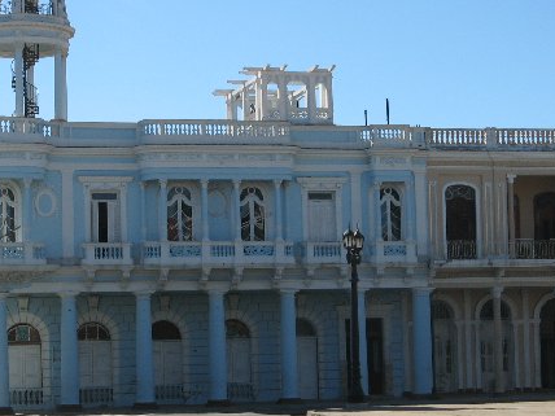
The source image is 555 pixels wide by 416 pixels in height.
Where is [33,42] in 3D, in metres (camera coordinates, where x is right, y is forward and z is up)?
(-8.80, 47.99, 5.97)

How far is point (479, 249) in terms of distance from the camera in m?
50.8

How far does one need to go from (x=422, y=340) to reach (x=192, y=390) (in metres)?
8.71

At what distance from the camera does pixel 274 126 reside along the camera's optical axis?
4817 cm

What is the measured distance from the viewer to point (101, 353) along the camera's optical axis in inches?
1896

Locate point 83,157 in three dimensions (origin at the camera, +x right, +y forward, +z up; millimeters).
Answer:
(-6853, 47099, 1788)

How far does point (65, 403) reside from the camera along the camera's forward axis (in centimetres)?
4619

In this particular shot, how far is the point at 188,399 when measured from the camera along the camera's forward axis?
158ft

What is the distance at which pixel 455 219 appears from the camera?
168 ft

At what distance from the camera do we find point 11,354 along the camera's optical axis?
47.2 meters

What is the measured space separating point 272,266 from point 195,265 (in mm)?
2872

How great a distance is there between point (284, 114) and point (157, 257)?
304 inches

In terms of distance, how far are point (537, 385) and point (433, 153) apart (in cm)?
1003

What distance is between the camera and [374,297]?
166ft

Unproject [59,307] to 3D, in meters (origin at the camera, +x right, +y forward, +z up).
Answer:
(-7.80, 47.47, -3.57)

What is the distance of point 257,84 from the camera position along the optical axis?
5142 cm

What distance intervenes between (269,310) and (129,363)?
5.61 m

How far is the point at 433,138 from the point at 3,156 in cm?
1643
